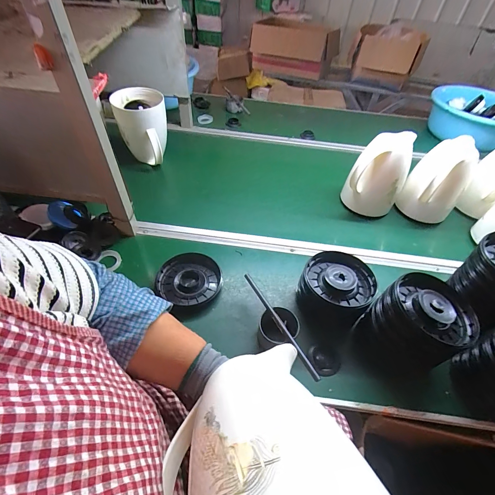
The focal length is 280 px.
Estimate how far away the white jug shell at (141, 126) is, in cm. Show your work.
Opposite edges: (142, 87), (142, 163)
Actual span: about 21.9 cm
Span in pixels = 163 - 87 = 76 px
Distance from the camera = focal length * actual span / span in pixels = 280 * 21.9 / 76 = 80.7 cm
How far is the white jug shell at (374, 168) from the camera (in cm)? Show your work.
Opposite edges: (405, 130), (362, 216)
Actual span: about 25.8 cm
Span in pixels = sqrt((405 - 362)^2 + (216 - 130)^2) = 96 px
Distance from the camera = focal length * actual span / span in pixels = 280 * 25.8 / 96 = 75.2 cm
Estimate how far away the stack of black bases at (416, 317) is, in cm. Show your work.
Opposite edges: (376, 366), (455, 291)
Actual span: about 20.4 cm
Span in pixels = sqrt((455 - 376)^2 + (366 - 291)^2) = 109 px
Distance from the camera = focal length * actual span / span in pixels = 280 * 20.4 / 109 = 52.4 cm
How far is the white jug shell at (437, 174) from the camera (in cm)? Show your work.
Opposite edges: (466, 135), (415, 220)
Actual span: about 26.2 cm
Span in pixels = sqrt((466 - 415)^2 + (220 - 135)^2) = 99 px
Distance from the camera = focal length * actual span / span in pixels = 280 * 26.2 / 99 = 74.1 cm
